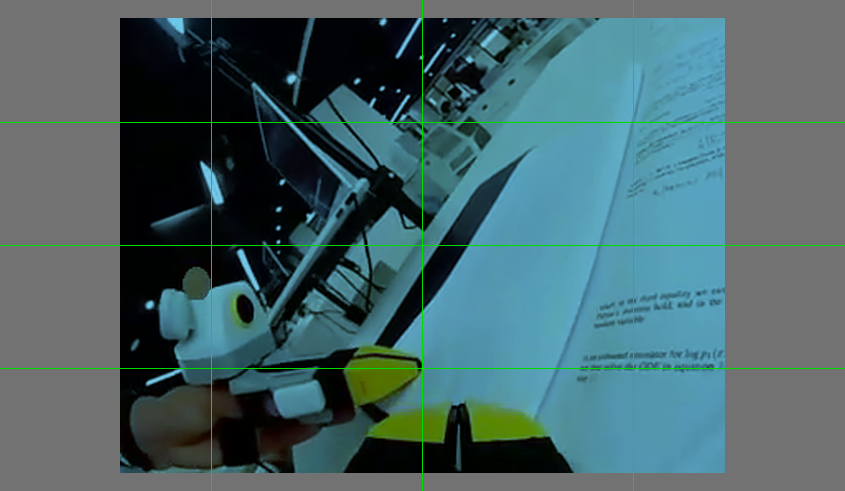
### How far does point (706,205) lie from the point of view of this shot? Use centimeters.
8.9 cm

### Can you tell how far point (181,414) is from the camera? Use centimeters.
19.3 cm

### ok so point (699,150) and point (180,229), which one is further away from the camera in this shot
point (180,229)

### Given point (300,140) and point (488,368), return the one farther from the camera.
point (300,140)

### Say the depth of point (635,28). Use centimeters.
35.7 cm

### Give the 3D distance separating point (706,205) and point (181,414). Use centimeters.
33.0 cm

